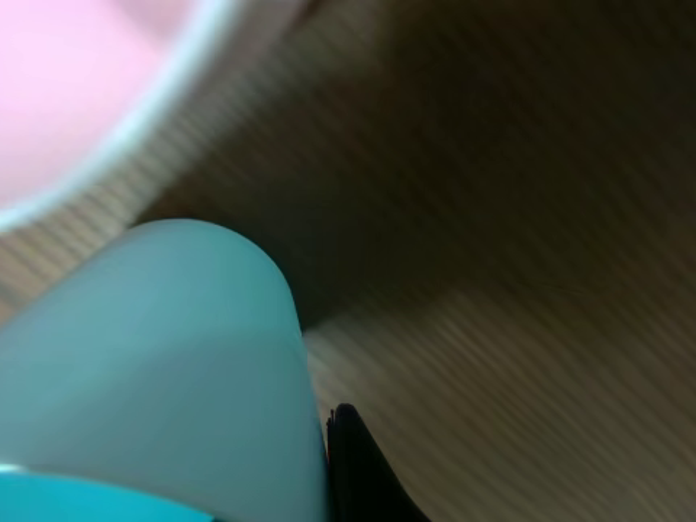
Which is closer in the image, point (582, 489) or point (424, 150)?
point (424, 150)

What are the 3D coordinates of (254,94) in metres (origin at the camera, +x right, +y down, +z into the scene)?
(-0.022, -0.039, 0.110)

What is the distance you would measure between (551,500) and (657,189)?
106 mm

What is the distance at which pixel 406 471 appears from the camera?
0.517ft

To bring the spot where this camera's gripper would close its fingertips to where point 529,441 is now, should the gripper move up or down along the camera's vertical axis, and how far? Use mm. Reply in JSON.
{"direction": "down", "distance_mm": 22}

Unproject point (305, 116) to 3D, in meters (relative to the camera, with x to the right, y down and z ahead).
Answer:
(-0.010, -0.034, 0.111)

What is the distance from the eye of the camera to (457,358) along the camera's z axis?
138 mm

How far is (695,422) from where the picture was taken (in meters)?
0.143

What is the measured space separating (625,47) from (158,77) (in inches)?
4.05

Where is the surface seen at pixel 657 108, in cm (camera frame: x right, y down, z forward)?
(6.7, -3.3, 10.7)

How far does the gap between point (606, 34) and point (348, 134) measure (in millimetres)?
57

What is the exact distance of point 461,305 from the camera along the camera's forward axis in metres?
0.130

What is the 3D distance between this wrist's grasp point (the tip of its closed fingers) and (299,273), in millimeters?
46

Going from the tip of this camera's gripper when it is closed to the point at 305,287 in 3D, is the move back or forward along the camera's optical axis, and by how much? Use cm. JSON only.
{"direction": "forward", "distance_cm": 3.6}

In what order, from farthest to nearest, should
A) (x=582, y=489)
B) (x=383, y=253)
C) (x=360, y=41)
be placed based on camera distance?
(x=582, y=489) > (x=383, y=253) > (x=360, y=41)

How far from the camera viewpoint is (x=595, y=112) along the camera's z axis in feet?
0.355

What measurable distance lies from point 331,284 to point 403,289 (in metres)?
0.020

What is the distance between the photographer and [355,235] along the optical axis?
12.4cm

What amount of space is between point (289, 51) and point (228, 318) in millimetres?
61

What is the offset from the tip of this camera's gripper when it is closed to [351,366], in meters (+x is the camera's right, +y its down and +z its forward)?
(0.009, -0.003, 0.046)

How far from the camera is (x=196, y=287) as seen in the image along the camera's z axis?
0.299 ft

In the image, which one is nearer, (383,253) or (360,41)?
(360,41)

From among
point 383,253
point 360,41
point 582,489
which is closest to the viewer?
point 360,41

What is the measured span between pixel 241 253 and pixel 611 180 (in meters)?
0.090

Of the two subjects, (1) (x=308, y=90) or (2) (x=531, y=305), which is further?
(2) (x=531, y=305)

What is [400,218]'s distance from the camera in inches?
4.75

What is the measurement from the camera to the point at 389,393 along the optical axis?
14.4 centimetres
